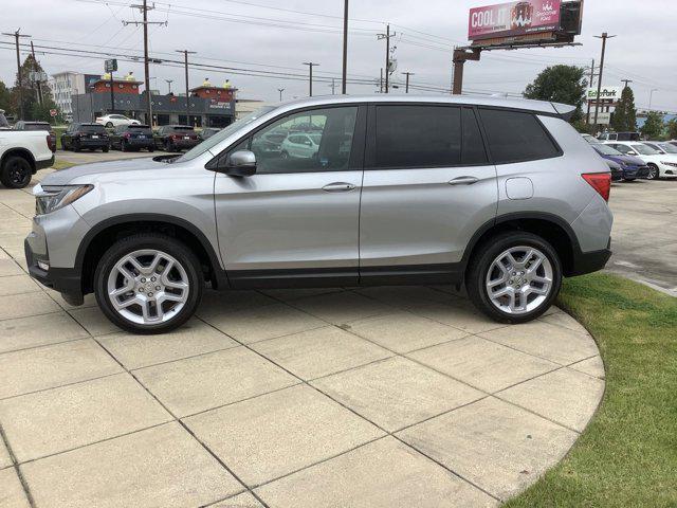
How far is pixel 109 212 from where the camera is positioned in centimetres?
429

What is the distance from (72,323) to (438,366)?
2986 mm

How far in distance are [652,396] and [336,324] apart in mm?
2363

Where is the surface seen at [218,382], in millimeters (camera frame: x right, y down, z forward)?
(-770, 824, 3791)

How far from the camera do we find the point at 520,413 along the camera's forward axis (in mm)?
3451

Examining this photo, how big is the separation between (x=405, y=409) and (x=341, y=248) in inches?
60.1

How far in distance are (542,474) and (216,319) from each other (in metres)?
3.00

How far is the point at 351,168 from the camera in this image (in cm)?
456

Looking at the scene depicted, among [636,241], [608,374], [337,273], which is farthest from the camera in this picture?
[636,241]

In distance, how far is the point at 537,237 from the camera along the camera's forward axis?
4.86 m

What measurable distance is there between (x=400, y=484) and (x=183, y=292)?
2420 mm

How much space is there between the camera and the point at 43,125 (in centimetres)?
2302

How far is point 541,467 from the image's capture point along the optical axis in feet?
9.51

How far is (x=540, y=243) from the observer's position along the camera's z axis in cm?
481

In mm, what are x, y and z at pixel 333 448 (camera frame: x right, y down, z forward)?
(-25, 1004, 3057)

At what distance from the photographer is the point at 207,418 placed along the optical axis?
3.34m

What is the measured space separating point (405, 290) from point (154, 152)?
3110 centimetres

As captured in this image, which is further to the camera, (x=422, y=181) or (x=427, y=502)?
(x=422, y=181)

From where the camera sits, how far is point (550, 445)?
310 cm

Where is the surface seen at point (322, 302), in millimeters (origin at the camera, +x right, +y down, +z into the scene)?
(-154, 451, 5539)

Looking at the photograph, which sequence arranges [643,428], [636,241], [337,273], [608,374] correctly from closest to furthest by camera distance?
1. [643,428]
2. [608,374]
3. [337,273]
4. [636,241]

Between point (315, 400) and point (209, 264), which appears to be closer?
point (315, 400)

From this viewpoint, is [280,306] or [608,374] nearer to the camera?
[608,374]
